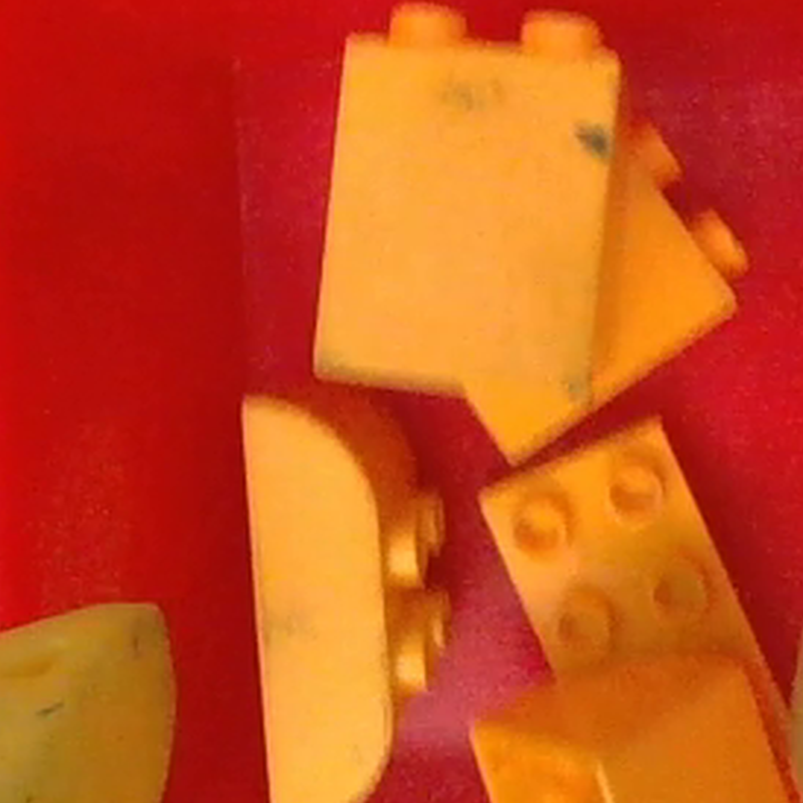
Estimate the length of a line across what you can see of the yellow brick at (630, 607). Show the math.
True size ≈ 3.0 cm
Edge pixels: (544, 646), (721, 567)
Size in the image = √((721 − 544)² + (646 − 567)²) = 194 px
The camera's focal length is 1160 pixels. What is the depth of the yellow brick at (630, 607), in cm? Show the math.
Depth = focal length × true size ÷ size in the image = 1160 × 3.0 ÷ 194 = 17.9 cm
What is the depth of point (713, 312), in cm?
15.9
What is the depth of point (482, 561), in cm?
19.4
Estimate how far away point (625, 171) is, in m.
0.154
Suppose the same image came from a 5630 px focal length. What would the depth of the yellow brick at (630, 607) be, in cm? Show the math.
Depth = focal length × true size ÷ size in the image = 5630 × 3.0 ÷ 194 = 87.1 cm
